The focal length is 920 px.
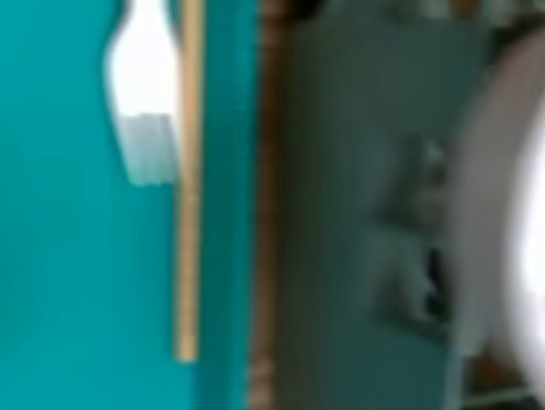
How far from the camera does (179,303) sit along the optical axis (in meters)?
0.33

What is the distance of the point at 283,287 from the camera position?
14.00 inches

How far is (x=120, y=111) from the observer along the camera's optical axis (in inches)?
12.22

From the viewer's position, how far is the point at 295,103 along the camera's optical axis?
34.1 centimetres

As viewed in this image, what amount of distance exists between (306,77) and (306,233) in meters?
0.06

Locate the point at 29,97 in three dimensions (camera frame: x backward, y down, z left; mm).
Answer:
(-300, -34, 80)

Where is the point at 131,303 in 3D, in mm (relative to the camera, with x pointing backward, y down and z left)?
(-327, 36, 51)

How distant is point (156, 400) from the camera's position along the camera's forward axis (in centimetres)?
33.7

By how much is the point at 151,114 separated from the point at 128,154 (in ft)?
0.05

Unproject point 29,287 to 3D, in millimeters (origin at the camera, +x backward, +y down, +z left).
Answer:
(-309, 28, 83)

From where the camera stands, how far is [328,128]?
325 mm

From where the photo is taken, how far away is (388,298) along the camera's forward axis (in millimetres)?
301

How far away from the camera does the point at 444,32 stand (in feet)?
0.90

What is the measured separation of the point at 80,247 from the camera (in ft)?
1.03
